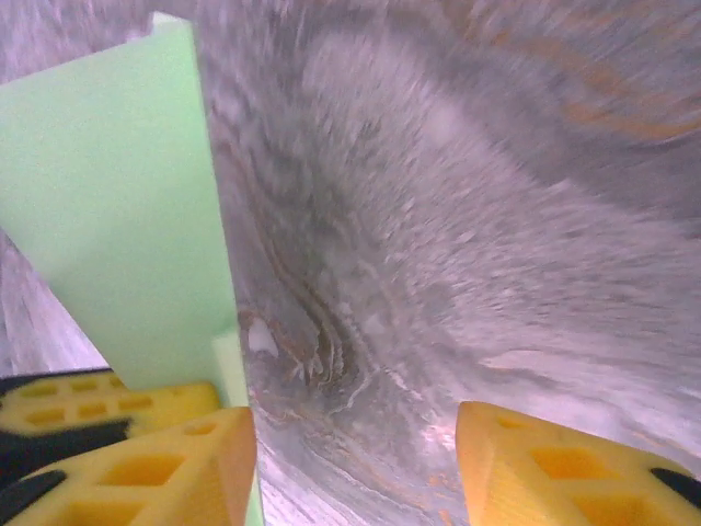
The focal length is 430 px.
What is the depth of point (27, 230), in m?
0.11
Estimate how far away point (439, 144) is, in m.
0.13
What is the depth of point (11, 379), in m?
0.14
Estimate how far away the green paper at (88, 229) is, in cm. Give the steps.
Actual span ≈ 5.3 cm
Edges: (14, 241), (218, 209)
Span in the image = √((218 - 14)² + (241 - 209)²) = 206 px
Distance = focal length × actual span / span in the image = 430 × 5.3 / 206 = 11.1 cm
